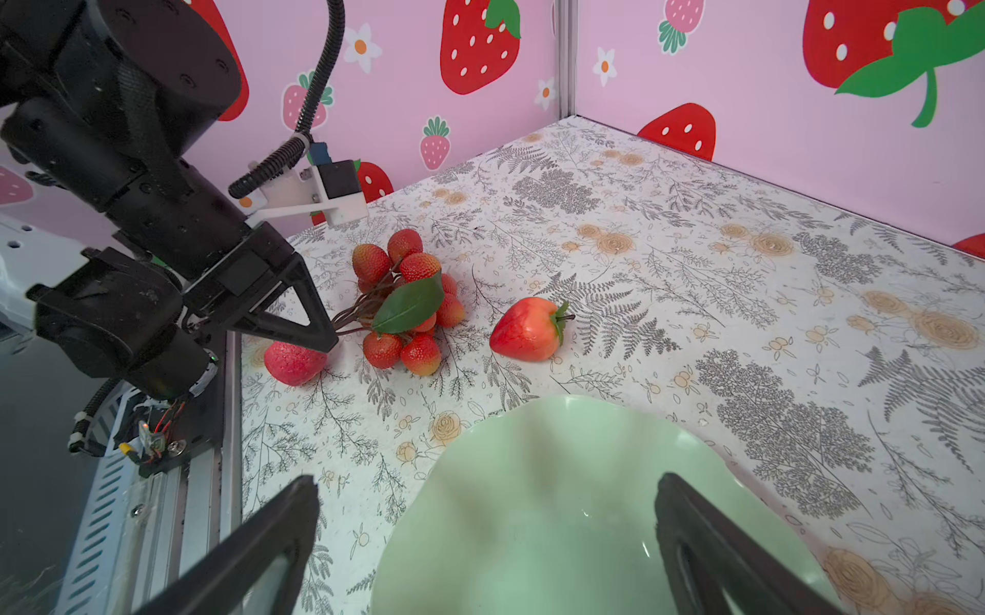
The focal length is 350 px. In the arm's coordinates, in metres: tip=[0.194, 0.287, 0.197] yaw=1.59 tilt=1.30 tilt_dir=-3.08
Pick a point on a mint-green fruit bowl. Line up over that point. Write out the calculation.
Mint-green fruit bowl: pixel (525, 528)
Spot straight below the gripper: (524, 614)
Gap right in the picture: about 0.006 m
Gap up in the picture: about 0.040 m
Picture right, in the arm's axes = (cos(yaw), sin(yaw)) = (cos(1.59), sin(1.59)) = (-0.019, 1.000)
Picture up, in the arm's axes = (-sin(yaw), cos(yaw)) = (-1.000, -0.019)
Move = gap right * picture right + gap up * picture up = 0.006 * (-0.019, 1.000) + 0.040 * (-1.000, -0.019) = (-0.040, 0.005) m
Goal = tip + move = (0.194, 0.287) + (-0.040, 0.005) = (0.154, 0.292) m
Length of the move = sqrt((-0.040)^2 + 0.005^2) = 0.040 m
Already lined up (within 0.02 m)? 0.040 >= 0.02, so no
